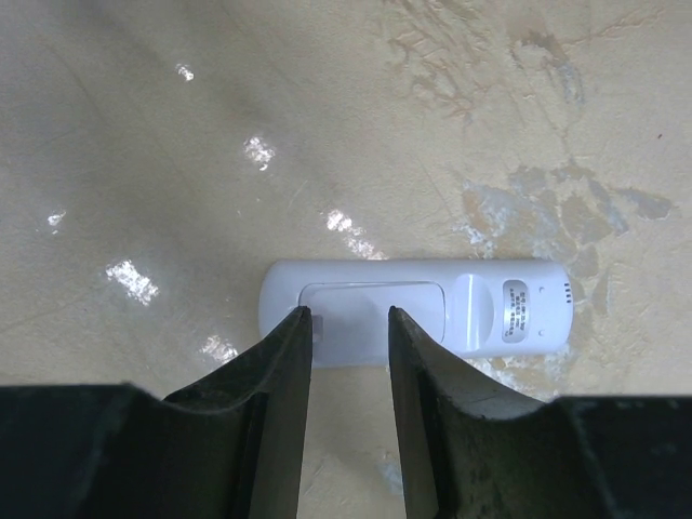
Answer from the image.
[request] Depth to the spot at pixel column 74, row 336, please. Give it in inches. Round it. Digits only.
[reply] 7
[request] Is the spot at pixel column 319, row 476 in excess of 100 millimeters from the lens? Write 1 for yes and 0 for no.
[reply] 1
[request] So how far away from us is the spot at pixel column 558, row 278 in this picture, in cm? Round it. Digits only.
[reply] 19
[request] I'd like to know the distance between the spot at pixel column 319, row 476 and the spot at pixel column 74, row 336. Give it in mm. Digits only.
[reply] 123
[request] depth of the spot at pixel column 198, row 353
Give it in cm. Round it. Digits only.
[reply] 18
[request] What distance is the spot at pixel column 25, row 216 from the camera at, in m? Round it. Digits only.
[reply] 0.17
